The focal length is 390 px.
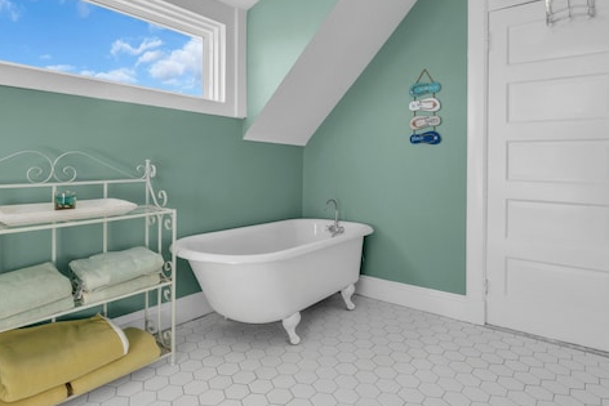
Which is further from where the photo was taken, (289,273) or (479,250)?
(479,250)

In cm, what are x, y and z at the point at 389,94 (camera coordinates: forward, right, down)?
(283, 63, -81)

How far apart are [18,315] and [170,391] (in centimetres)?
71

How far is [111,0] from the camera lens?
208cm

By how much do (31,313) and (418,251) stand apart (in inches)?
89.5

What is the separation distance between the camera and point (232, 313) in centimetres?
215

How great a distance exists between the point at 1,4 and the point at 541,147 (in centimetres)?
298

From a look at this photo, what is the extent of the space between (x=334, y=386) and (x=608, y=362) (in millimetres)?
1472

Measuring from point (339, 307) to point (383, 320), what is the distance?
0.35m

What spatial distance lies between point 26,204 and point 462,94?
8.40 feet

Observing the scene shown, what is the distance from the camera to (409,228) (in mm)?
2822

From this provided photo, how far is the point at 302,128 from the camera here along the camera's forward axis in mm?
3113

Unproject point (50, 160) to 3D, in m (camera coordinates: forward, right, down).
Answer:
(1.85, -1.24, -0.21)

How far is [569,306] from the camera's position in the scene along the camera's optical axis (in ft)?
7.55

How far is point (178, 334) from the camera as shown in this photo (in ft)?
7.71

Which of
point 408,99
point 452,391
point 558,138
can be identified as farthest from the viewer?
point 408,99

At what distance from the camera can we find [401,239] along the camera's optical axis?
2.86 meters

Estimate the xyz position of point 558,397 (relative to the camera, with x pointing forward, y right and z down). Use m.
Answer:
(1.80, 1.12, 0.86)

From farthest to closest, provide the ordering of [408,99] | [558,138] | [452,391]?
1. [408,99]
2. [558,138]
3. [452,391]

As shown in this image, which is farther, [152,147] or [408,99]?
[408,99]

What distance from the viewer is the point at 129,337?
6.41 ft

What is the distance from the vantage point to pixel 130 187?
2195mm

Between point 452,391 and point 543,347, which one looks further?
point 543,347
